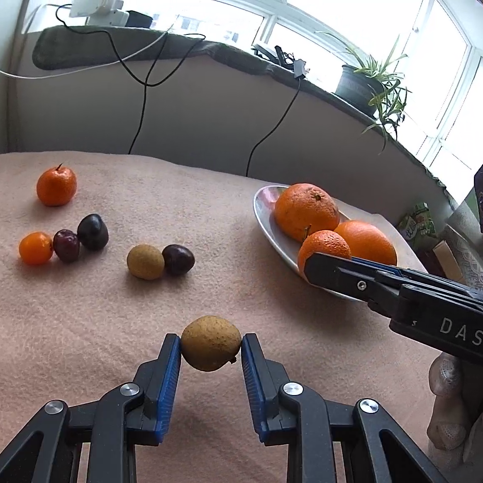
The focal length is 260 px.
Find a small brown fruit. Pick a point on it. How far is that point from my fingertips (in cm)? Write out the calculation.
Where the fingertips would meet: at (210, 342), depth ≈ 13.1 cm
Small brown fruit: at (211, 343), depth ≈ 11.1 cm
Forward = object depth - fingertip depth = 11.1 - 13.1 = -2.0 cm
Right of the fingertips ≈ 0.0 cm
Down from the fingertips ≈ -0.5 cm
Distance = sqrt(forward^2 + right^2 + down^2) = sqrt((-2.0)^2 + 0.0^2 + (-0.5)^2) = 2.1 cm
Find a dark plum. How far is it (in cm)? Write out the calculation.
Position in the image: (178, 259)
Edge pixels: (176, 244), (182, 275)
Size in pixels = sqrt((182 - 176)^2 + (275 - 244)^2) = 32 px
True size ≈ 2.3 cm
Depth = focal length * true size / size in pixels = 260 * 2.3 / 32 = 18.7 cm
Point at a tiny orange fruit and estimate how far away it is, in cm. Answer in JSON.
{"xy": [36, 247], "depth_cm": 15.0}
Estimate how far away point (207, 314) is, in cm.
17.9
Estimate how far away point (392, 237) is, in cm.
42.5
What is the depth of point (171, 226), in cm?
23.0
